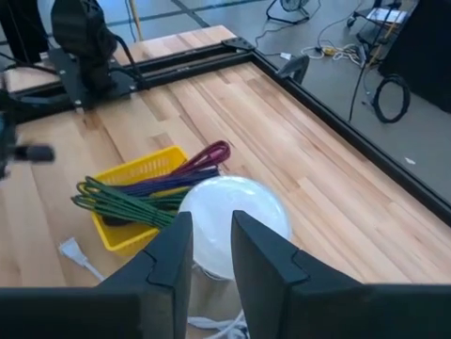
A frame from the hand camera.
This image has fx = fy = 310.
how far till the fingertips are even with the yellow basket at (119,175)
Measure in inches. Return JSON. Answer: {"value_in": 11.9}
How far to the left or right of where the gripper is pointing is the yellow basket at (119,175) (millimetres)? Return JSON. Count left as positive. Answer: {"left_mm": 104}
